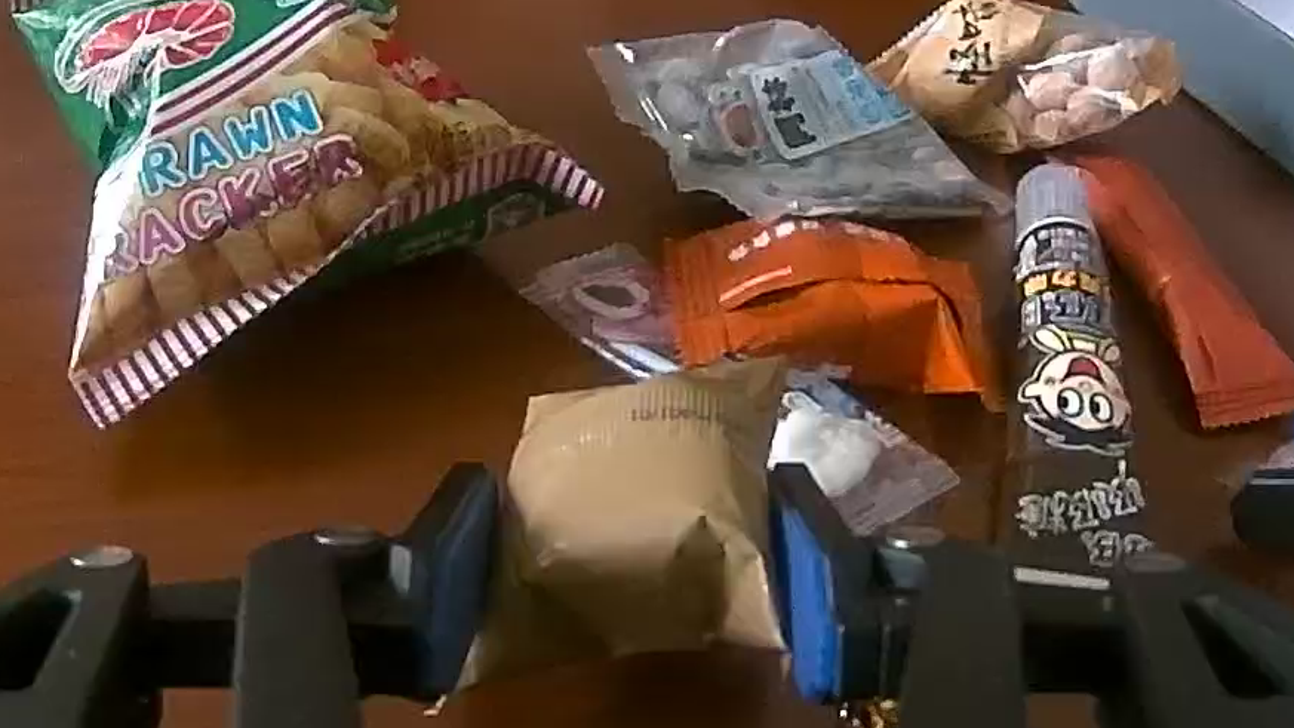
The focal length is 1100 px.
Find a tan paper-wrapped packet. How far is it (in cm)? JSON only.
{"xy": [630, 543], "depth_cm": 12.7}
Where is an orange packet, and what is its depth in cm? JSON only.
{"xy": [804, 288], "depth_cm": 21.7}
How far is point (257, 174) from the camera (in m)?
0.203
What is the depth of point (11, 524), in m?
0.177
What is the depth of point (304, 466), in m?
0.198
